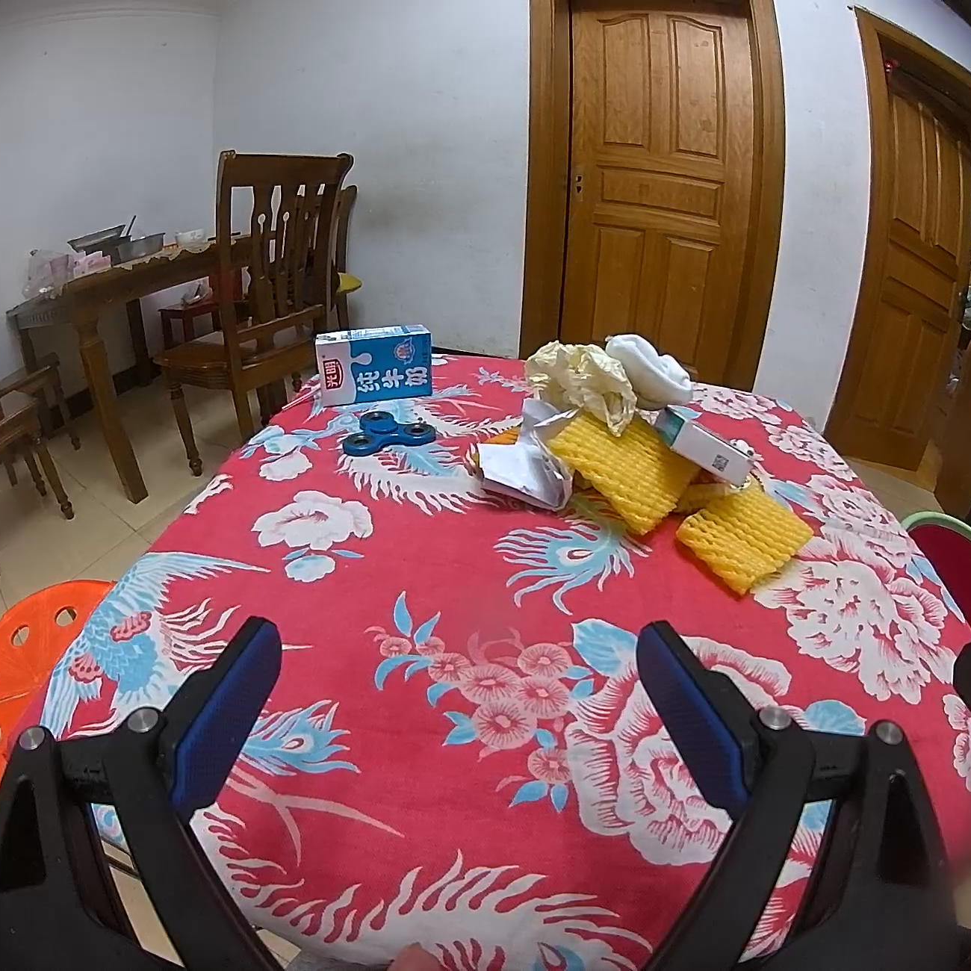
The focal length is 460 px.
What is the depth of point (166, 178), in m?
1.797
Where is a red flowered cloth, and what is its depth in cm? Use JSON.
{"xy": [460, 773], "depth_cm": 14.4}
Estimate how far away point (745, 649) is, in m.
0.184
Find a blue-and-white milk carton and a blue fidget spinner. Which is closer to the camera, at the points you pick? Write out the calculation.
Blue-and-white milk carton: at (382, 362), depth: about 41.0 cm
Blue fidget spinner: at (377, 433), depth: about 35.0 cm
Comparison: 35.0 < 41.0
Answer: blue fidget spinner
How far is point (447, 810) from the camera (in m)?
0.131
